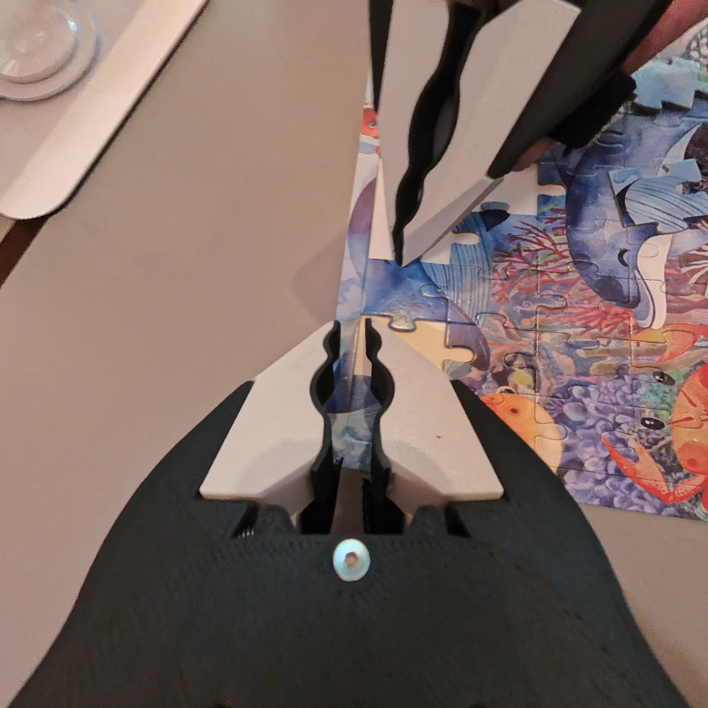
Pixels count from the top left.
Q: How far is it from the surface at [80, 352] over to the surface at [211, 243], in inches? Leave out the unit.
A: 3.9
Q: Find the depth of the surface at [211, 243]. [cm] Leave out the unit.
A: 18.1
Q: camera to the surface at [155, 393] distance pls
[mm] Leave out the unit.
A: 166
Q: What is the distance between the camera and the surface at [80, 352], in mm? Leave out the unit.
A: 174
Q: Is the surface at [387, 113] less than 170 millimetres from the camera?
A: Yes
